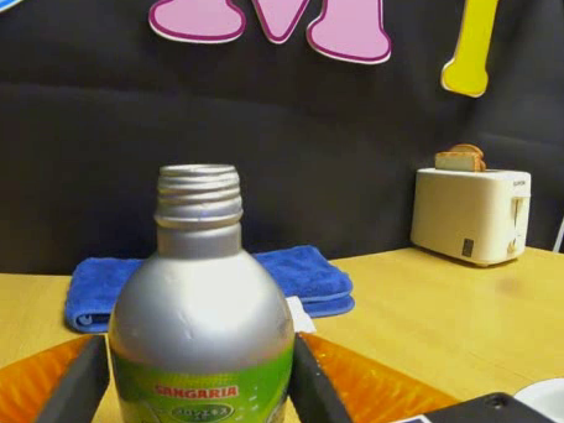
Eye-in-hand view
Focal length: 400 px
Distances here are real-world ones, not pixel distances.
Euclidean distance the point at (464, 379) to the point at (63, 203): 18.4 in
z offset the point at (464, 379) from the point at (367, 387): 7.0 in
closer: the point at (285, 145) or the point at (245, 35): the point at (245, 35)
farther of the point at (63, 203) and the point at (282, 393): the point at (63, 203)
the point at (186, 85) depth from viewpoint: 16.4 in
